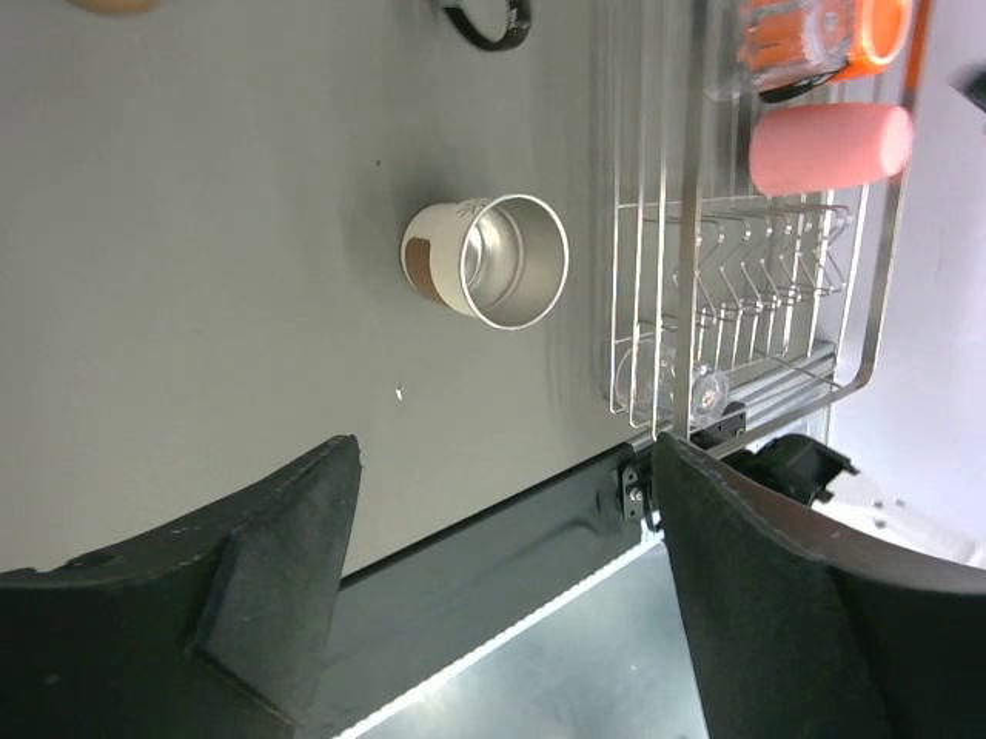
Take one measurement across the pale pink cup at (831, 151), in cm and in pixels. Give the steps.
Real span ≈ 6.8 cm
Opposite edges: (826, 105), (836, 188)
Apparent span = sqrt((836 - 826)^2 + (188 - 105)^2) = 84 px
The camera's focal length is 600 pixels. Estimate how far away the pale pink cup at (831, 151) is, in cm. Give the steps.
Depth = focal length * real span / apparent span = 600 * 6.8 / 84 = 48.6 cm
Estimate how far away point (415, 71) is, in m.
0.368
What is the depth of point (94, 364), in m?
0.303
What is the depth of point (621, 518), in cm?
58.8
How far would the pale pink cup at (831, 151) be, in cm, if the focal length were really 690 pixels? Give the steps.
Depth = focal length * real span / apparent span = 690 * 6.8 / 84 = 55.9 cm
